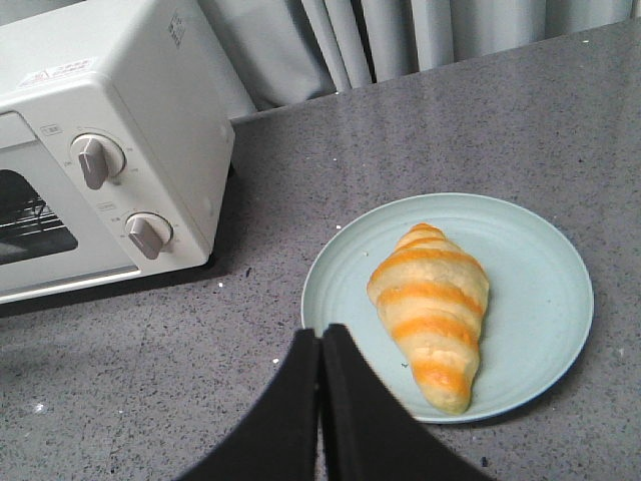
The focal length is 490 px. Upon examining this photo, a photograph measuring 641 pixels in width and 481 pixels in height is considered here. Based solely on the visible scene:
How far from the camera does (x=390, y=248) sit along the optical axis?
420 mm

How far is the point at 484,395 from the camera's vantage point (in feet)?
1.016

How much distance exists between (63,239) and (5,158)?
3.39 inches

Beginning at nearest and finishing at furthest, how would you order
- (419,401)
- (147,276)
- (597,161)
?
(419,401)
(597,161)
(147,276)

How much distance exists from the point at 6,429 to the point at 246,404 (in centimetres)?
20.3

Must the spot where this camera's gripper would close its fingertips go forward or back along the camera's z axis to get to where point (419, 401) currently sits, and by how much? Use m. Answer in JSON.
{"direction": "forward", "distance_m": 0.197}

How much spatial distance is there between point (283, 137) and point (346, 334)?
20.56 inches

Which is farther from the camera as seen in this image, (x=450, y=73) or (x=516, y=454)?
(x=450, y=73)

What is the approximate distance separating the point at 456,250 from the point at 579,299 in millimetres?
84

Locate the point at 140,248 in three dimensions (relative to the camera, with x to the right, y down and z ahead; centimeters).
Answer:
(-14.5, 1.4, 38.8)

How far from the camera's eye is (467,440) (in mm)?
298

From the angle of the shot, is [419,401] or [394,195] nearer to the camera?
[419,401]

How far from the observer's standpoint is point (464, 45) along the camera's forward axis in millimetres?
649

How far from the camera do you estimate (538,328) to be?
334 millimetres

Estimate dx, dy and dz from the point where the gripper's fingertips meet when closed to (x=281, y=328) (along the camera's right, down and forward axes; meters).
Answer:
(-0.035, 0.047, 0.277)

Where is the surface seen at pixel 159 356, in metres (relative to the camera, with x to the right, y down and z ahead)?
(-0.135, 0.104, 0.405)

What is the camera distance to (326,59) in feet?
2.080

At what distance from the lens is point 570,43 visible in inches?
23.33

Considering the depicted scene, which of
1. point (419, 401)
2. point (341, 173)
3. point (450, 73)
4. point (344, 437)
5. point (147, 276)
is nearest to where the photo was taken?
point (344, 437)

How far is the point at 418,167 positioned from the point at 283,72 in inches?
10.82

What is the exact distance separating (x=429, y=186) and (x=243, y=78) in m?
0.335

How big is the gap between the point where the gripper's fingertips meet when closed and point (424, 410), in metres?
0.214

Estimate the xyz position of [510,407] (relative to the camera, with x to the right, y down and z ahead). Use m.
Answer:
(0.105, 0.100, 0.279)

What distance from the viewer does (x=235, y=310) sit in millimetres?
421

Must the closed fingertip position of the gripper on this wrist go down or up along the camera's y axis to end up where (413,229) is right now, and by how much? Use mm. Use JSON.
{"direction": "up", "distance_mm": 32}

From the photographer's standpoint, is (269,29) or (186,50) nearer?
(186,50)

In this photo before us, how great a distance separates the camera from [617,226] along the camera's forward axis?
38.2 centimetres
